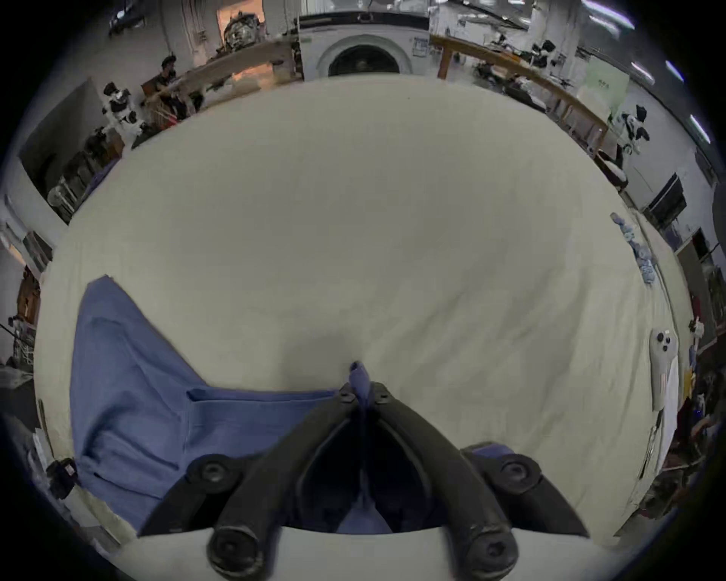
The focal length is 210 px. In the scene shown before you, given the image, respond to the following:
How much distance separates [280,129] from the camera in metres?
0.246

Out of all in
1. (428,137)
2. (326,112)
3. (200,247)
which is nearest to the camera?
(200,247)

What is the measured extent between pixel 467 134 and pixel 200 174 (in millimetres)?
394

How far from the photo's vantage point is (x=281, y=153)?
217 millimetres

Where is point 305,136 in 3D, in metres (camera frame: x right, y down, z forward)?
(-0.077, -0.205, 0.232)

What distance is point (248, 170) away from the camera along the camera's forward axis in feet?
0.678

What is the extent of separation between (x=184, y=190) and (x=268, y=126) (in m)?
0.163

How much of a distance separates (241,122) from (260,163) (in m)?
0.208

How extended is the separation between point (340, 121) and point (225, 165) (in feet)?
0.567

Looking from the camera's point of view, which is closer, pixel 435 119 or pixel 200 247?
pixel 200 247

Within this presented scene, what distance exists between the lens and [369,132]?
0.233 m

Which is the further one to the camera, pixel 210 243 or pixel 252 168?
pixel 252 168

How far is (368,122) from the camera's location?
0.245m

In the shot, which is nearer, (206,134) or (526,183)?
(526,183)

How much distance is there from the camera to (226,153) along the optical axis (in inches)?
9.10

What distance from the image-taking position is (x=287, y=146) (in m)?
0.223

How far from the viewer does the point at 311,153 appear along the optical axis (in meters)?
0.215

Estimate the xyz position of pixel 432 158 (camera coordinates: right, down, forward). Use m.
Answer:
(0.084, -0.160, 0.221)

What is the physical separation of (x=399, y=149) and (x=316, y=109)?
0.631 feet

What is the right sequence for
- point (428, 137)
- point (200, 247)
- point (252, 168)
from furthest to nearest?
1. point (428, 137)
2. point (252, 168)
3. point (200, 247)

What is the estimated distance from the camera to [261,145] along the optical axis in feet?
0.754

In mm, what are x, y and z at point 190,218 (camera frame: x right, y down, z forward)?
(-196, -82, 184)

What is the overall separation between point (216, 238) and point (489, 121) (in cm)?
48.0
